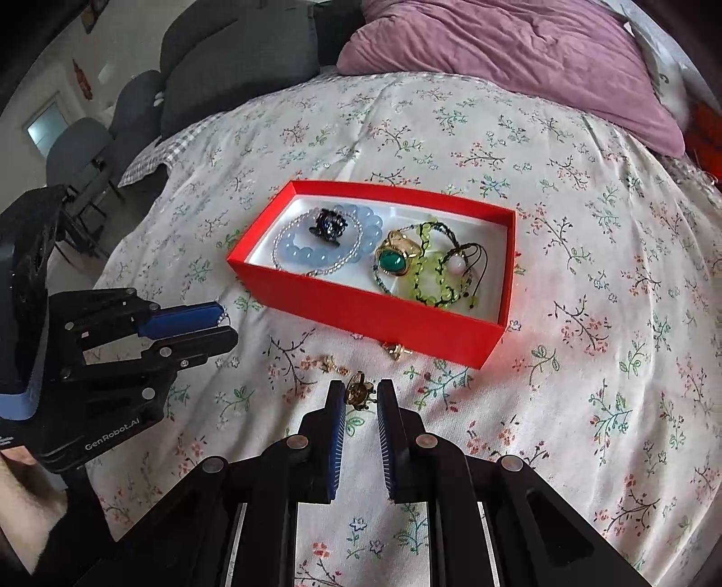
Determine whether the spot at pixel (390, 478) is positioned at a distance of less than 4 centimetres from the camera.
no
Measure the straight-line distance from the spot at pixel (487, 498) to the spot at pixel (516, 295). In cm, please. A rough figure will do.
around 16 centimetres
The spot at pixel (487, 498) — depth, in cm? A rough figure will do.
around 6 centimetres
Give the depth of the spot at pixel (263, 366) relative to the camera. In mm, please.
around 193 millimetres
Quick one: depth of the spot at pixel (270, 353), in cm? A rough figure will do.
around 20 centimetres
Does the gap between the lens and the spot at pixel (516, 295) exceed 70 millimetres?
yes
